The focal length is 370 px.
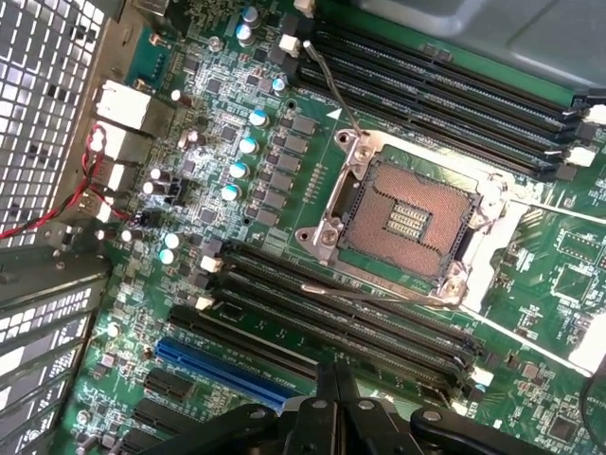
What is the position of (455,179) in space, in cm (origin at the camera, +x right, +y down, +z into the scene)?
(8.1, -2.7, 19.5)

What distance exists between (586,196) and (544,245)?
0.03 m

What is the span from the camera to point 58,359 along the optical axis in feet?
0.66

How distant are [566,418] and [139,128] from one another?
0.27m

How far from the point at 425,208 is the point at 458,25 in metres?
0.09

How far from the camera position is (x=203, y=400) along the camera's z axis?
217 mm

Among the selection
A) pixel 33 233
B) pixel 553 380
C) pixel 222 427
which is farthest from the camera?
pixel 553 380

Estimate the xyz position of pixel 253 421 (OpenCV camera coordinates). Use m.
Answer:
(-0.013, 0.049, 0.096)

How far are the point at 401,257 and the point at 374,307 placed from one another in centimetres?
3.0

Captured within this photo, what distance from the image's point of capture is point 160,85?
203mm

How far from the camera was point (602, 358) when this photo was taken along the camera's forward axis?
14.6 centimetres

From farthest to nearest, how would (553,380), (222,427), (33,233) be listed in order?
1. (553,380)
2. (33,233)
3. (222,427)

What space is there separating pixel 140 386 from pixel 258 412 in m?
0.15

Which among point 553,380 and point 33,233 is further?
point 553,380

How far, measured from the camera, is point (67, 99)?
16.3 centimetres

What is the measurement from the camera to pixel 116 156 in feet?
0.59

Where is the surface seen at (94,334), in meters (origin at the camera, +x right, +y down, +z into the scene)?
(-0.124, 0.061, 0.219)

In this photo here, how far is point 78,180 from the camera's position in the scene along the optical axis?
0.609 ft

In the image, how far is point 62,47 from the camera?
150 millimetres

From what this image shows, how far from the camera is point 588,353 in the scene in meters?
0.15

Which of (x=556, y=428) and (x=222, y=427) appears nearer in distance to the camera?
(x=222, y=427)

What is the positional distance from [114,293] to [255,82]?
0.14 meters

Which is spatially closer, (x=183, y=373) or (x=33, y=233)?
(x=33, y=233)
